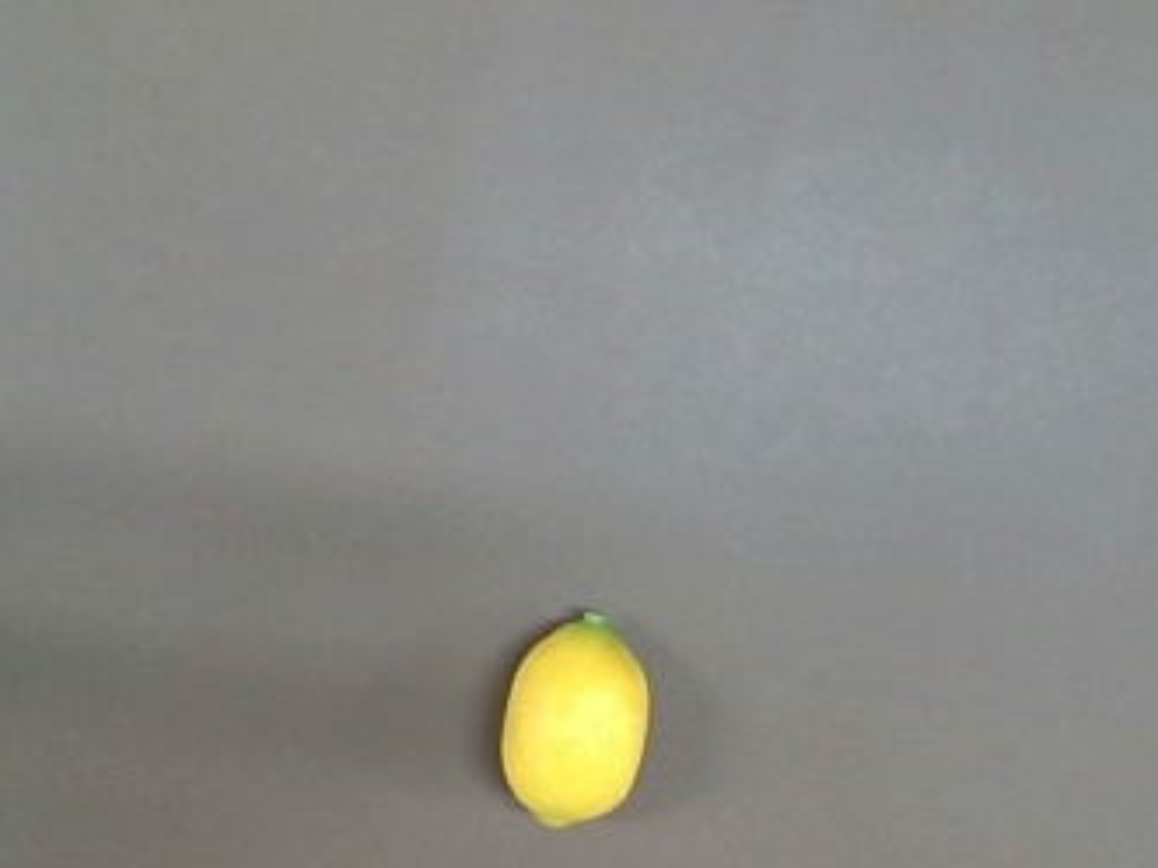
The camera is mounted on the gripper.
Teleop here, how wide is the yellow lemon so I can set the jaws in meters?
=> 0.058 metres
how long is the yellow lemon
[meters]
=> 0.089 metres
